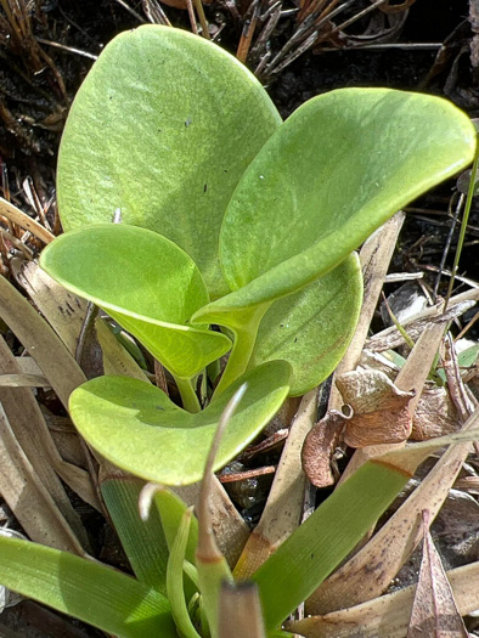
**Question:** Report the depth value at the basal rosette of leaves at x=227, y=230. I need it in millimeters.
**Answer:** Approximately 212 mm.

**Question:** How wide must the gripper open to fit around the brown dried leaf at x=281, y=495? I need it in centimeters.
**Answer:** About 0.6 cm.

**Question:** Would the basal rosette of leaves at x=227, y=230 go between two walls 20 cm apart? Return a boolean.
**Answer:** True

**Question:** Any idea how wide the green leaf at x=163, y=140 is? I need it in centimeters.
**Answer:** Close to 3.8 cm.

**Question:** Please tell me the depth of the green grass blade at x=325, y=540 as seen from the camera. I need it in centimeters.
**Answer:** Depth: 19.4 cm.

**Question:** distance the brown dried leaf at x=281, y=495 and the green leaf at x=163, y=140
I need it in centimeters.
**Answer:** About 7.3 cm.

